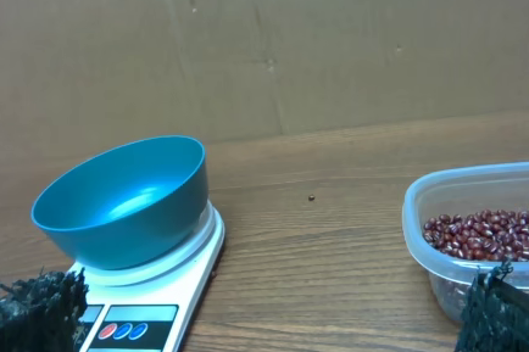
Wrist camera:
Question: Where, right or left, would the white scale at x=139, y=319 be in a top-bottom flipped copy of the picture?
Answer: Left.

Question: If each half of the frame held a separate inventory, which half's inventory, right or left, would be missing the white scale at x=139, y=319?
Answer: Right.

